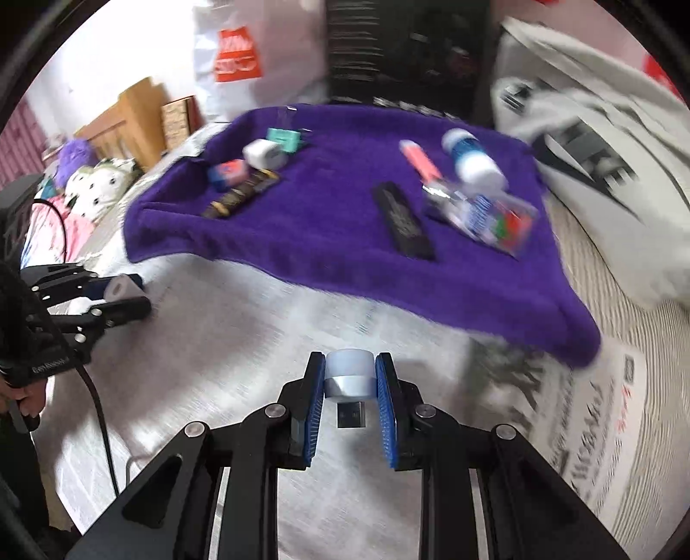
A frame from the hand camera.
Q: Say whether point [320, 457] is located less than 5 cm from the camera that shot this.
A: no
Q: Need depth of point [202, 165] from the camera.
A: 21.8 cm
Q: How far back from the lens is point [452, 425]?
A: 7.0 cm
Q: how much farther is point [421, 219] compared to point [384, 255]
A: 5.7 cm
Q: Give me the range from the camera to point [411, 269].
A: 12.9 cm
